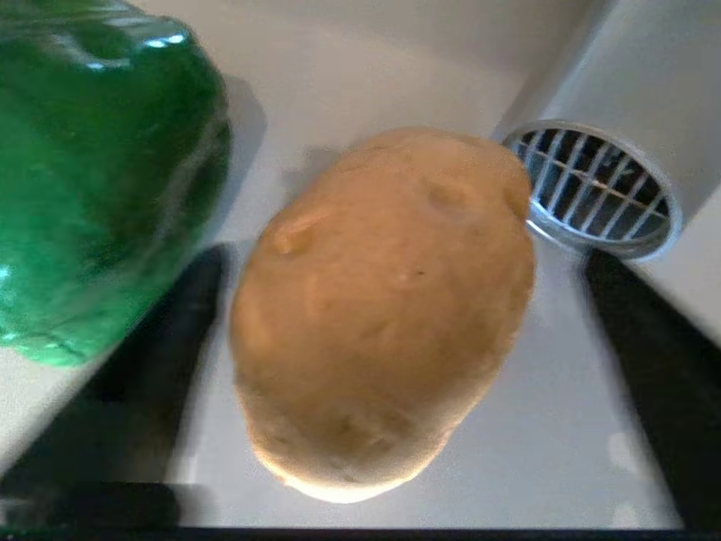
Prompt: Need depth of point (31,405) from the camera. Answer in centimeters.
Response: Depth: 15.4 cm.

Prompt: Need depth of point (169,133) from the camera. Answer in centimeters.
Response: Depth: 10.8 cm.

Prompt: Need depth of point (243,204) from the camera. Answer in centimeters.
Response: Depth: 15.8 cm.

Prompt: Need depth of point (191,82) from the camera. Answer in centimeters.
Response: Depth: 11.1 cm.

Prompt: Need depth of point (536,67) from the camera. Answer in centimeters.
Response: Depth: 18.1 cm.

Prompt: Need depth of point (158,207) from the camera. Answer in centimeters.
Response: Depth: 11.0 cm.

